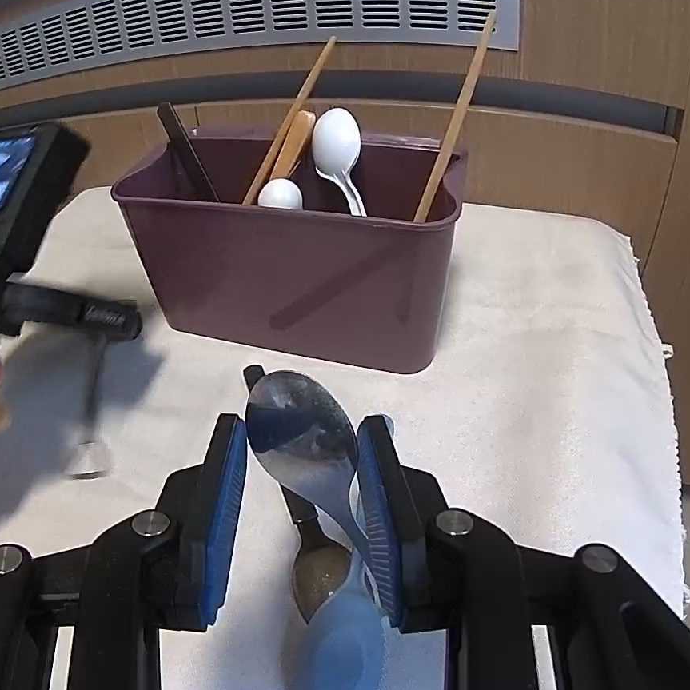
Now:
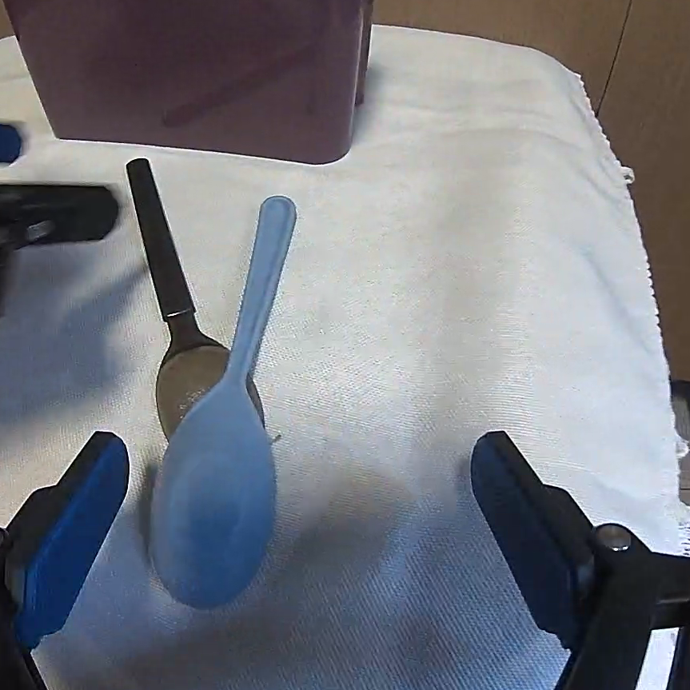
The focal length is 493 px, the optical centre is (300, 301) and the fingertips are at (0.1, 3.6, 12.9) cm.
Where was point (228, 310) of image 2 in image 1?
[344, 516]
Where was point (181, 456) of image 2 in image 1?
[320, 634]
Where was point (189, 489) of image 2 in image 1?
[327, 655]
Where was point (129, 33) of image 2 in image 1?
[245, 263]
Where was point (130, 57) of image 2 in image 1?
[246, 280]
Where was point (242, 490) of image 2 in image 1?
[367, 652]
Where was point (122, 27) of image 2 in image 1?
[236, 254]
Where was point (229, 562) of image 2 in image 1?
out of view
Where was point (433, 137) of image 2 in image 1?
[502, 339]
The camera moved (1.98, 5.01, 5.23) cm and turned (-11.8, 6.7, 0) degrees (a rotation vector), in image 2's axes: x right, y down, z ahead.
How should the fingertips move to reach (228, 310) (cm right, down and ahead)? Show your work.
Match in image 1: (344, 516)
Lens distortion: too large to triangulate
Depth by eye ≈ 17.6 cm
Right of the camera = (x - centre x) * depth / focal length = (228 - 300) * 17.6 / 493 = -2.6 cm
Down from the camera = (y - centre y) * depth / focal length = (310 - 301) * 17.6 / 493 = 0.3 cm
Offset = (right, down, depth) - fingertips = (-2.6, 0.3, 17.6) - (0.1, 3.6, 12.9) = (-2.7, -3.3, 4.7) cm
Between the fingers? no
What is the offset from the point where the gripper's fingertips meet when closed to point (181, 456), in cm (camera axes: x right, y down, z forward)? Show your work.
Match in image 1: (320, 634)
Lens distortion: too large to triangulate
Depth by eye ≈ 12.5 cm
Right of the camera ≈ -3.2 cm
Down from the camera ≈ 4.2 cm
Offset = (right, down, depth) - fingertips = (-3.2, 4.2, 12.5) - (0.1, 3.6, 12.9) = (-3.3, 0.6, -0.4) cm
Between the fingers? maybe
